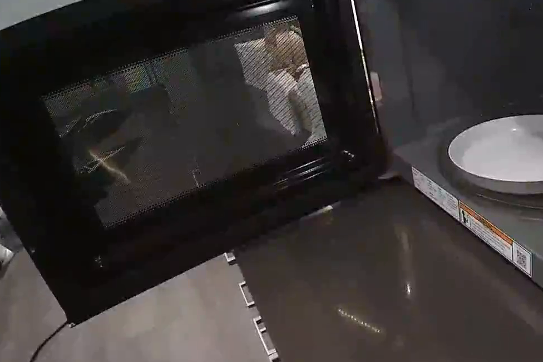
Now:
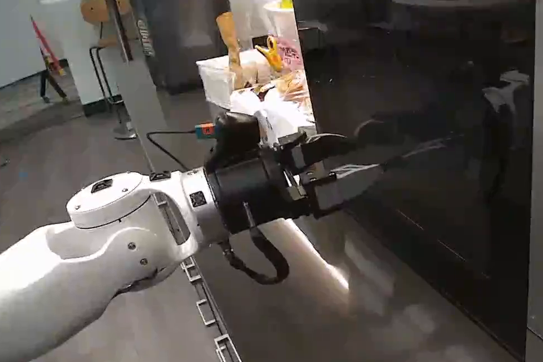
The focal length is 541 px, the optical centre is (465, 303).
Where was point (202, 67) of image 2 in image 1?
[240, 50]
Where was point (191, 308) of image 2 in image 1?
[234, 290]
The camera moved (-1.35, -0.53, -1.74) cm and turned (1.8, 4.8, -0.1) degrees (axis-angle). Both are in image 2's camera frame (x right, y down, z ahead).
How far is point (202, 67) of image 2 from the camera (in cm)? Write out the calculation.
Same point in image 1: (240, 50)
Lens distortion: too large to triangulate
Depth: about 118.1 cm
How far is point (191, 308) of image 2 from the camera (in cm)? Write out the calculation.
Same point in image 1: (234, 290)
Lens distortion: too large to triangulate
Depth: about 200.7 cm
